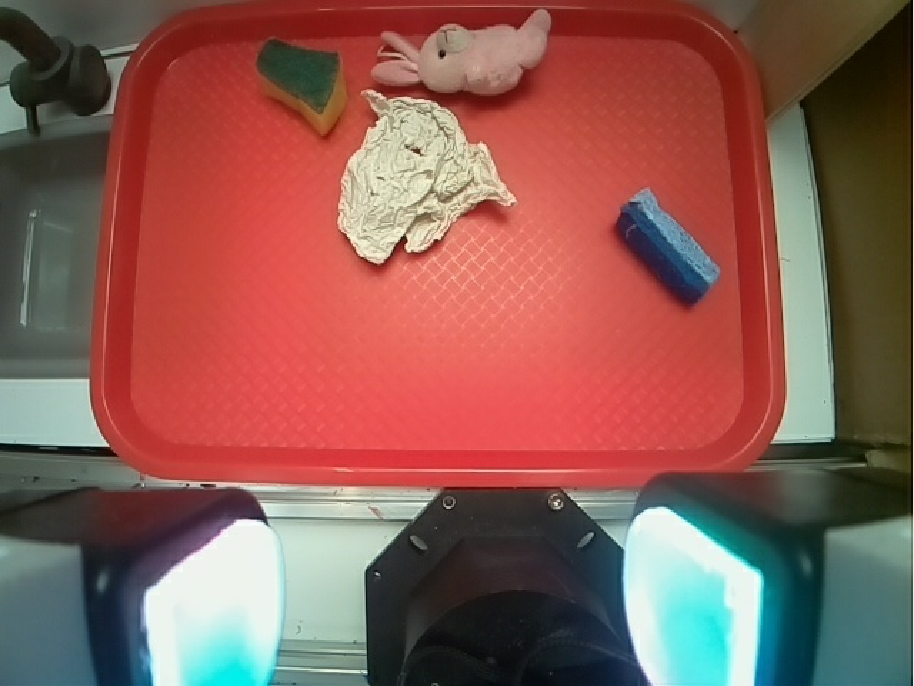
The real-world length of the sponge at [303, 77] comes to approximately 60 mm.
The direct distance between the red tray at [519, 353] and the sponge at [303, 77] works out to 208 mm.
Width-wise, the sponge at [303, 77] comes in at 38 mm.
